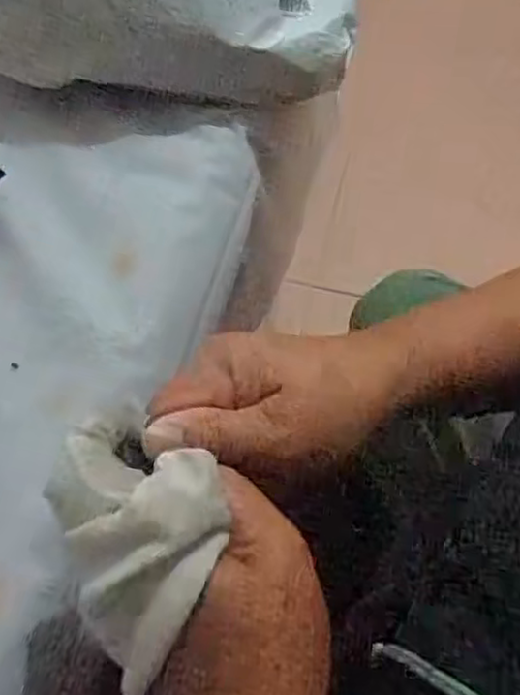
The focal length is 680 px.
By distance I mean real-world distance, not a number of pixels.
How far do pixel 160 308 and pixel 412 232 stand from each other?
790 millimetres

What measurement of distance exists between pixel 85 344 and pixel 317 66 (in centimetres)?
23.3

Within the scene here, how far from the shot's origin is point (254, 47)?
405 millimetres

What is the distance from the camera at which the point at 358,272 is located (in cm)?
111.2

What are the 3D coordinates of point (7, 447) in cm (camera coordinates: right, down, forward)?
(-12.3, 4.5, 34.5)

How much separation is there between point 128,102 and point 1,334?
0.173 meters

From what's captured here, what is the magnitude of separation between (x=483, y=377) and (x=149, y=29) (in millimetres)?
280

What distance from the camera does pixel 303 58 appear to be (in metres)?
0.418

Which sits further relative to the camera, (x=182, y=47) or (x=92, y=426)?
(x=182, y=47)

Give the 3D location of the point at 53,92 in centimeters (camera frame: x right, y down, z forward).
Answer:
(-13.9, -16.9, 42.2)

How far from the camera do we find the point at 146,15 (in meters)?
0.382

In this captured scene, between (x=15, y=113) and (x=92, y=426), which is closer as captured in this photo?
(x=92, y=426)

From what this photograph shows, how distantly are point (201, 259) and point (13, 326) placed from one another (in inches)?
4.30

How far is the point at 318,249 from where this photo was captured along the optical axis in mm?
1101

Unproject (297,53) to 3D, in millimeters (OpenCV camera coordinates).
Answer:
(25, -192, 415)

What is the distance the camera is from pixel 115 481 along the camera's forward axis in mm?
239

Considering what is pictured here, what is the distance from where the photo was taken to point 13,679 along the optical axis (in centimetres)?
30.9

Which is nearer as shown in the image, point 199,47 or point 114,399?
point 114,399

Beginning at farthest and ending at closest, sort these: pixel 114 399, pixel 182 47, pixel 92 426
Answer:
pixel 182 47 > pixel 114 399 > pixel 92 426

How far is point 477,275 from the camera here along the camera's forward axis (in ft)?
3.653

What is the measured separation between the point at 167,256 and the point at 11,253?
0.091 m

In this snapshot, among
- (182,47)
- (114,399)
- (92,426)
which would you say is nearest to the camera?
(92,426)

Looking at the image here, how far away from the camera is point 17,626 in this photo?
31.5 cm
